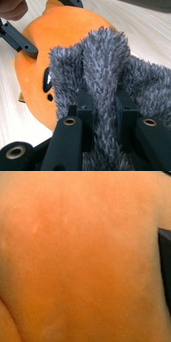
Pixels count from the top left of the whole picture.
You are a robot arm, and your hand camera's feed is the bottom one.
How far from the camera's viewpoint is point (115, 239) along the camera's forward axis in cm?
8.4

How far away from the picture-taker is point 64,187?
86 mm

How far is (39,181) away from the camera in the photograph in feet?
0.282

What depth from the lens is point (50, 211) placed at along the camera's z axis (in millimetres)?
82

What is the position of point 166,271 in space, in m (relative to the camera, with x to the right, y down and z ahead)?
(0.024, 0.004, 0.089)

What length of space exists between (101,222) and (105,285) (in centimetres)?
1.8

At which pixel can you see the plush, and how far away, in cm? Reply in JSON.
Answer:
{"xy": [77, 204], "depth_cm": 8.4}

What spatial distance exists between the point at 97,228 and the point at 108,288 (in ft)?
0.058

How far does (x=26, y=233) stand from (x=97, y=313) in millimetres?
31

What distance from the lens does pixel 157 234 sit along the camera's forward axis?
92 millimetres

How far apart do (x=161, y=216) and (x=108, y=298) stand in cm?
3.4

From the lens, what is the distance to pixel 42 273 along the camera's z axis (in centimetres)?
8.0

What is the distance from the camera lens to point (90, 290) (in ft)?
0.267

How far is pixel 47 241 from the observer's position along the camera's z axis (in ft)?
0.263

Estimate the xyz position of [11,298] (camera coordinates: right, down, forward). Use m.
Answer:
(-0.022, 0.012, 0.081)
